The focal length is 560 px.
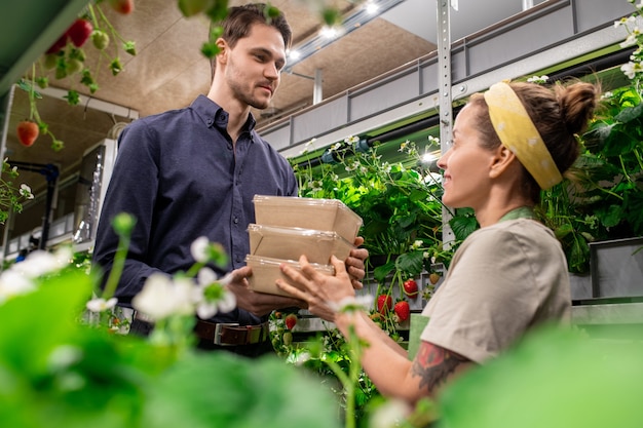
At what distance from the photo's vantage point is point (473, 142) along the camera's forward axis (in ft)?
3.87

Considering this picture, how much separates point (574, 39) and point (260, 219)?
1.44m

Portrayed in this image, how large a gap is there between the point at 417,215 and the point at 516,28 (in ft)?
3.00

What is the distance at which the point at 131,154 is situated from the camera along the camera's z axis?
147 cm

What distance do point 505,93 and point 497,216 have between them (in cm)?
25

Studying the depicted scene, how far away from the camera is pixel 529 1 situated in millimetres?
3203

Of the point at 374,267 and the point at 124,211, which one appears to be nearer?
the point at 124,211

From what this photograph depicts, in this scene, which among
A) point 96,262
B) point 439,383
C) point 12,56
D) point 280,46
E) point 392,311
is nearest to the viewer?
point 12,56

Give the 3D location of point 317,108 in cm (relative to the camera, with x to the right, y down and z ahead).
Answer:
(-2, -62, 327)

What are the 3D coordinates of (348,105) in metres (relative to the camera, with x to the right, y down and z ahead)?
(0.15, -0.60, 3.08)

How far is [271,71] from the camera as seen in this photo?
5.66ft

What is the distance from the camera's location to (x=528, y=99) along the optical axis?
116cm

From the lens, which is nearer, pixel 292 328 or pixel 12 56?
pixel 12 56

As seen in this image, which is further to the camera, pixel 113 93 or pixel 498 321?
pixel 113 93

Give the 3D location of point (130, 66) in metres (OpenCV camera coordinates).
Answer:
(-1.70, -1.32, 4.98)

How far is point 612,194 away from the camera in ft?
6.33

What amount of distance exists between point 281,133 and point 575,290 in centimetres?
221

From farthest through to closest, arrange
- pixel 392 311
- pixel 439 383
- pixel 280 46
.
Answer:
pixel 392 311 → pixel 280 46 → pixel 439 383

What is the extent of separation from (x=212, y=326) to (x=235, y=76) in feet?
2.56

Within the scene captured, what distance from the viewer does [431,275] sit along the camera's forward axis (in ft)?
7.61

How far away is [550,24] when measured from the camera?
2.11 metres

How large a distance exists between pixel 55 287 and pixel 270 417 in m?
0.10

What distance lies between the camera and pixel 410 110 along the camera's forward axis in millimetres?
2645
